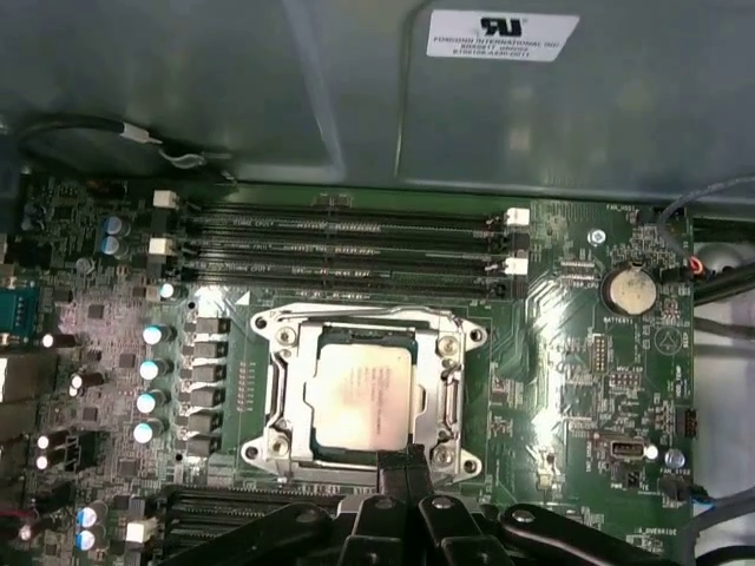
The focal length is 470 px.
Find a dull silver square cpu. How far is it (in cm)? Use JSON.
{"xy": [360, 395], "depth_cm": 19.5}
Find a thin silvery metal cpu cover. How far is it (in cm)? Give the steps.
Location: (367, 324)
Opposite edges: (267, 388), (461, 399)
Apparent size = sqrt((461 - 267)^2 + (399 - 388)^2) = 194 px
Actual size: about 8.2 cm
Distance from the camera = focal length * actual size / apparent size = 470 * 8.2 / 194 = 19.9 cm
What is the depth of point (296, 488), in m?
0.20
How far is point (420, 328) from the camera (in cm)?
20.1
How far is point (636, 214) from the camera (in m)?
0.21
